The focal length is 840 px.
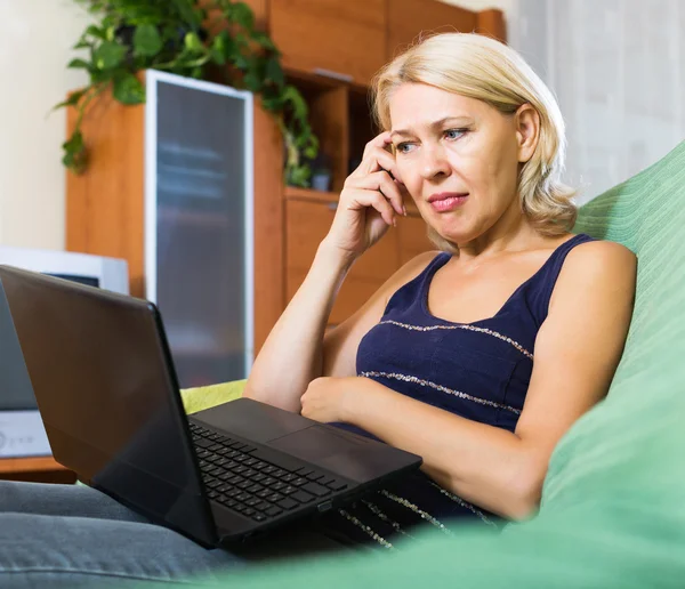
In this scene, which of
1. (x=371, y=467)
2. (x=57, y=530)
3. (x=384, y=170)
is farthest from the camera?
(x=384, y=170)

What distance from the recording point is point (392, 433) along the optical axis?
96 cm

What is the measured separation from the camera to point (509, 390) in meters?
1.05

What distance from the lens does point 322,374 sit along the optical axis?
1419 millimetres

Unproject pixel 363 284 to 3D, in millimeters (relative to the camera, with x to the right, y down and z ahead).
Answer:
(84, -39, 3338)

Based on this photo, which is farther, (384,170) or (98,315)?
(384,170)

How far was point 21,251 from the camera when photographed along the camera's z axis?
220cm

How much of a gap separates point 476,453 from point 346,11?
281cm

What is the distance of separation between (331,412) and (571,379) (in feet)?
1.04

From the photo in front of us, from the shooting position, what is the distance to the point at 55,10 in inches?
116

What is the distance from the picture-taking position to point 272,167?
3098 mm

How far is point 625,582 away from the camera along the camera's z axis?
0.35m

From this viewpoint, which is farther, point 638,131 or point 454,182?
point 638,131

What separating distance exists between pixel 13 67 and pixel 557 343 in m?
2.47

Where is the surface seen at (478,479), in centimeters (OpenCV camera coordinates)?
(14, 19, 86)

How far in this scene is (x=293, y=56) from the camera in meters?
3.17

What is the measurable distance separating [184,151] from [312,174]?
1.86ft

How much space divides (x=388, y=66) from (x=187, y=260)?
1.69 metres

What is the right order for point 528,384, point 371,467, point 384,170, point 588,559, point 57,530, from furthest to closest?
point 384,170, point 528,384, point 371,467, point 57,530, point 588,559

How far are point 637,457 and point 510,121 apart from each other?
2.88 ft

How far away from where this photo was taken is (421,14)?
364cm

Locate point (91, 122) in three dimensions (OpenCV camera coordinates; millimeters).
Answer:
(-861, -590, 2883)
